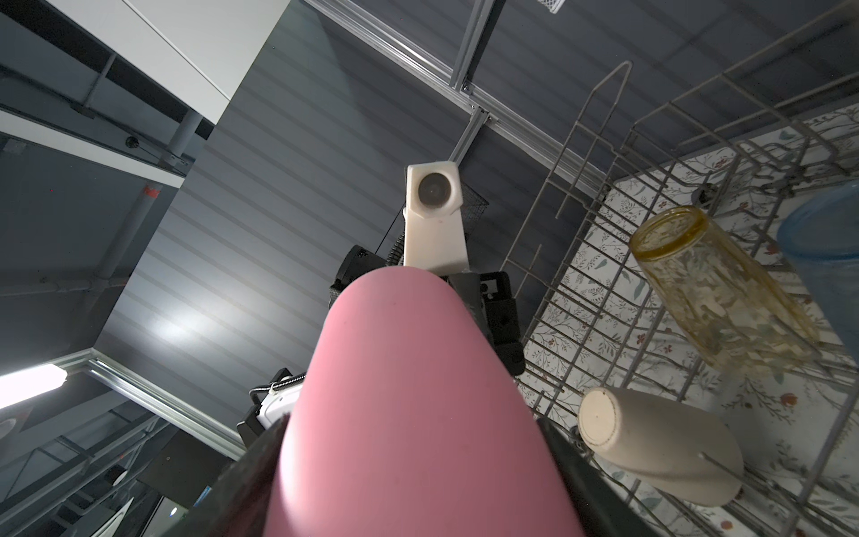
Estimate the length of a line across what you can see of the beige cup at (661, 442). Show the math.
Physical span: about 7.0 cm
Edge pixels: (646, 482), (677, 402)
Span in pixels = sqrt((677 - 646)^2 + (482 - 402)^2) = 86 px
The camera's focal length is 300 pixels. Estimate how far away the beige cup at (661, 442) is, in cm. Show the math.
Distance = focal length * physical span / span in pixels = 300 * 7.0 / 86 = 24.4 cm
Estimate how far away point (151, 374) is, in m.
0.747
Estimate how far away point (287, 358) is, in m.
0.772
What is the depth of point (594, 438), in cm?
26.4
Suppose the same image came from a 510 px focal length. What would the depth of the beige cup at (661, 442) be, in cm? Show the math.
Distance = focal length * physical span / span in pixels = 510 * 7.0 / 86 = 41.5 cm
